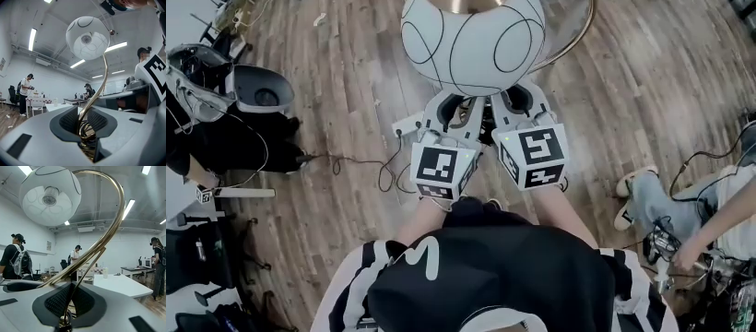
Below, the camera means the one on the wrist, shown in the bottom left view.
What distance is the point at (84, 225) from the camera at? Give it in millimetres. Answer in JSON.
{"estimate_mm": 3095}
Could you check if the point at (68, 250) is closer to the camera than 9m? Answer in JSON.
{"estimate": true}
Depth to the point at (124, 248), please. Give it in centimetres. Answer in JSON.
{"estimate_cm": 346.6}
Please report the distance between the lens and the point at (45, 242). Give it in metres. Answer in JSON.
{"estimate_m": 2.952}
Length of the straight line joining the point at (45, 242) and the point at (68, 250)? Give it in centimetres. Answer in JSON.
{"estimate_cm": 147.5}
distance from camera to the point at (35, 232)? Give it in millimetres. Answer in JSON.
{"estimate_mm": 2249}
